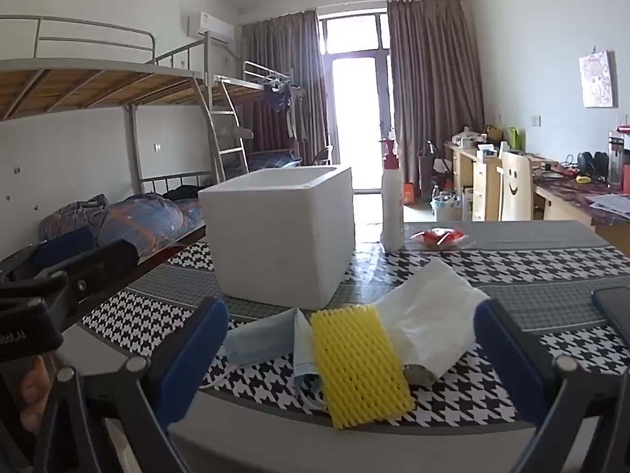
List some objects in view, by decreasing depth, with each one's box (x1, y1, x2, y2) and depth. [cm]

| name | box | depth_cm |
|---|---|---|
| brown curtain | [241, 10, 328, 164] | 367.0 |
| brown curtain | [388, 0, 484, 185] | 349.3 |
| white air conditioner | [188, 12, 235, 44] | 267.6 |
| wooden desk | [444, 142, 557, 221] | 182.0 |
| white chair | [501, 153, 534, 221] | 115.9 |
| white pump bottle | [381, 139, 404, 252] | 52.2 |
| white foam box | [199, 166, 355, 310] | 34.4 |
| blue face mask | [220, 309, 325, 410] | 28.6 |
| white tissue | [375, 258, 488, 385] | 26.9 |
| yellow foam net | [310, 305, 415, 428] | 22.1 |

